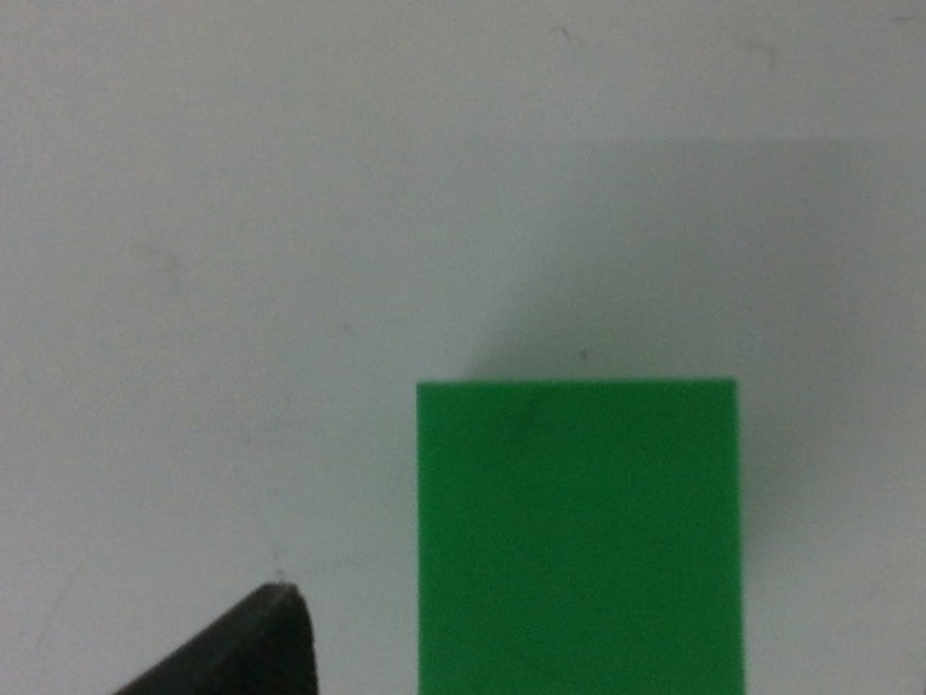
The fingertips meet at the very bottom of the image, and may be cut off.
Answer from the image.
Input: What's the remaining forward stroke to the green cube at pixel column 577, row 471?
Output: 4.2 centimeters
